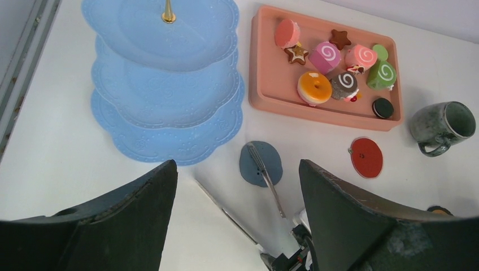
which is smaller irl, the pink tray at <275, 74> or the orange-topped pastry The orange-topped pastry.
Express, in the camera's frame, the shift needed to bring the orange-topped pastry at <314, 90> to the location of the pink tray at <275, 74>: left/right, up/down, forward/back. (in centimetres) Left 7.2 centimeters, up 3.7 centimeters, forward 2.9 centimeters.
